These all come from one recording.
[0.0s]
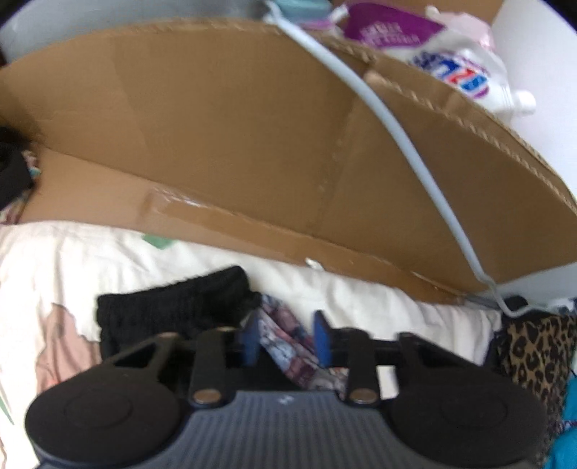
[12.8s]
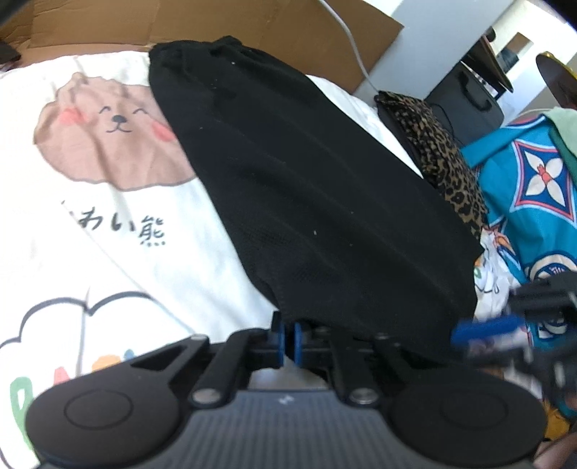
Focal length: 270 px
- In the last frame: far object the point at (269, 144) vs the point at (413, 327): the point at (269, 144)
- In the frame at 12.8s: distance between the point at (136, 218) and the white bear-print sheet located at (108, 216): 0.023 m
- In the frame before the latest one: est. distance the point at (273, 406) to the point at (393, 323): 0.224 m
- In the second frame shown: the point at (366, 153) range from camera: 0.360 m
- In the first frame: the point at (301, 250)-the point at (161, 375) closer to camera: the point at (161, 375)
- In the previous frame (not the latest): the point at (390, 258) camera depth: 0.281 m
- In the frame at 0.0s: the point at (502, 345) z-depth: 0.203 m
